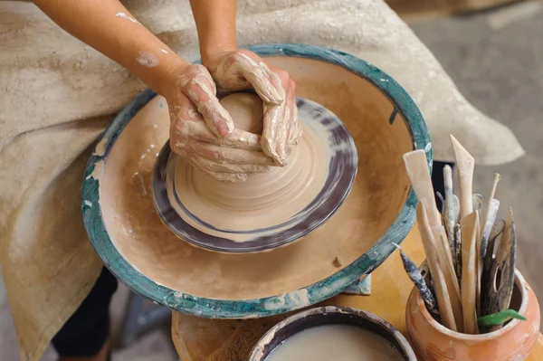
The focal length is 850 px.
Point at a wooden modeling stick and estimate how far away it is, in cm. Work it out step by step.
Pixel: (434, 223)
Opposite edges: (413, 151), (460, 330)
Size in pixels = √((460 - 413)² + (330 - 151)²) = 185 px
Real size ≈ 21.0 cm
Distance from the camera = focal length · real size / size in pixels = 850 · 21.0 / 185 = 96.5 cm
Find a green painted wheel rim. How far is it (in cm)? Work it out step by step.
Pixel: (280, 299)
Opposite edges: (111, 270), (426, 134)
Size in pixels = √((426 - 111)² + (270 - 134)²) = 343 px
Real size ≈ 43.2 cm
Distance from the camera = focal length · real size / size in pixels = 850 · 43.2 / 343 = 107.1 cm
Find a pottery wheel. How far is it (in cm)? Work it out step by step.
Pixel: (261, 193)
Opposite edges: (161, 218), (355, 153)
Size in pixels = √((355 - 161)² + (218 - 153)²) = 205 px
Real size ≈ 27.9 cm
Distance from the camera = focal length · real size / size in pixels = 850 · 27.9 / 205 = 115.7 cm
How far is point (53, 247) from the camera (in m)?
1.306
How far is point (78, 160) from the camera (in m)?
1.331
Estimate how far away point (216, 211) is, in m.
1.171
